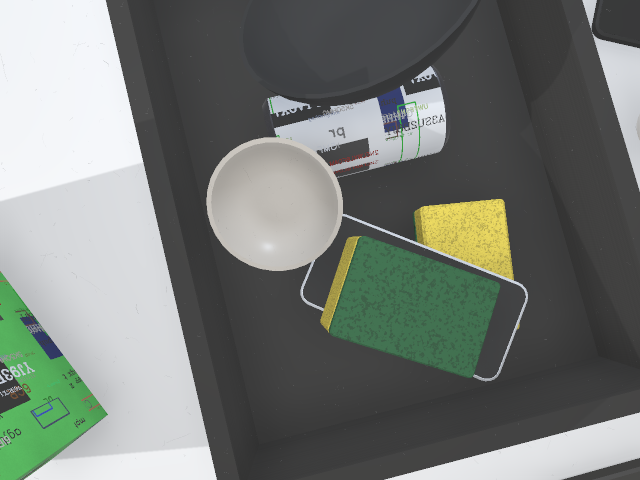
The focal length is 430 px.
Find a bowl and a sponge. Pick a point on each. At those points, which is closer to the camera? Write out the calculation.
Bowl: at (274, 204), depth ~ 29.4 cm
Sponge: at (409, 306), depth ~ 25.7 cm
Compare the depths: 25.7 < 29.4
Closer to the camera: sponge
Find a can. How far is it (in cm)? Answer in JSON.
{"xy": [368, 125], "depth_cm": 28.3}
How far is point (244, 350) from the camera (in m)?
0.338
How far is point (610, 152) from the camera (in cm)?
27.5
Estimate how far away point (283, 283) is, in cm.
34.1
